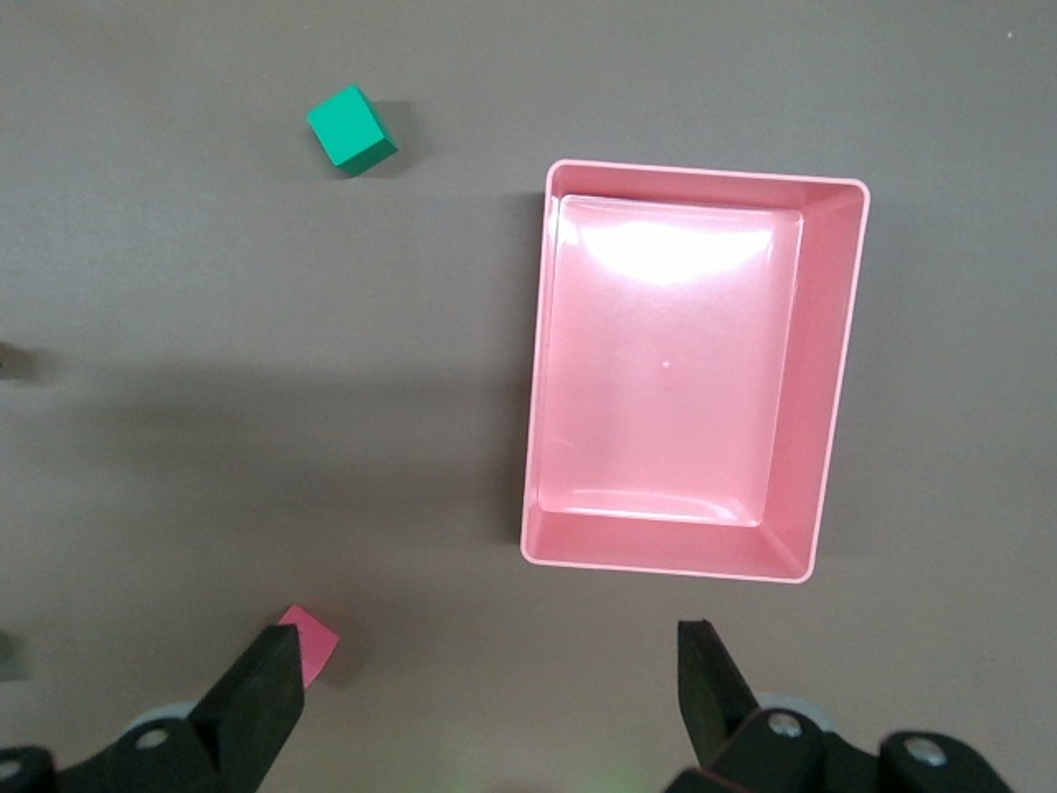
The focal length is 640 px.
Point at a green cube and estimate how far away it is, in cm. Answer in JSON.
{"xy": [350, 131], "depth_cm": 52.4}
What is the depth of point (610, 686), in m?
0.66
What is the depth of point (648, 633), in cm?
64.7
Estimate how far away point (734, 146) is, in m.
0.56
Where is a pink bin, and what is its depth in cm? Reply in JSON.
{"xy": [699, 288], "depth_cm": 58.5}
